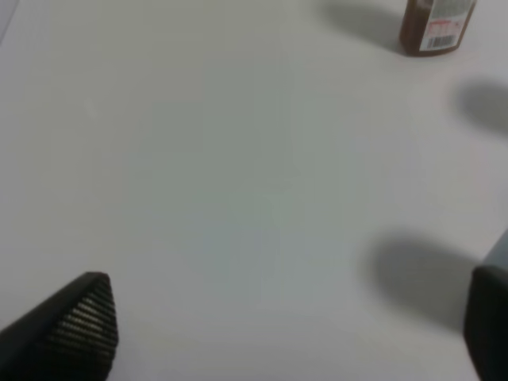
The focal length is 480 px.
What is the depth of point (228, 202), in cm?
37.3
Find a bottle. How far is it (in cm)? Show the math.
Pixel: (434, 24)
Edges: (402, 28), (466, 28)
Size in pixels = 466 - 402 = 64 px
Actual size ≈ 6.0 cm
Depth = focal length × actual size / size in pixels = 480 × 6.0 / 64 = 45.0 cm
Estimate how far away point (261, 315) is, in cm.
31.5
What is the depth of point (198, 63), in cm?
48.5
